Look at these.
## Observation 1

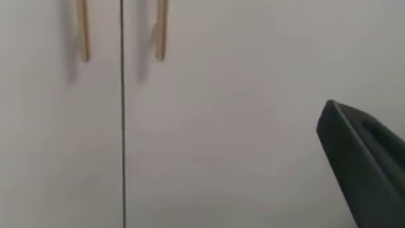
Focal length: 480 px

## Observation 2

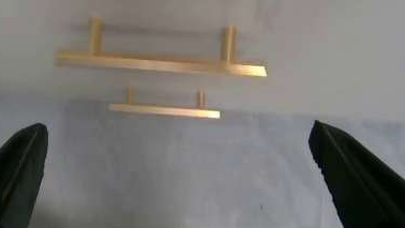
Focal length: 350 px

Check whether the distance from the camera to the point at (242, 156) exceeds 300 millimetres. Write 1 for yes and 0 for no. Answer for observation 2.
1

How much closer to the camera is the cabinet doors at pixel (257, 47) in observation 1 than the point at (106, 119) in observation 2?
120 millimetres.

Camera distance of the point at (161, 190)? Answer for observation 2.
Roughly 645 millimetres.

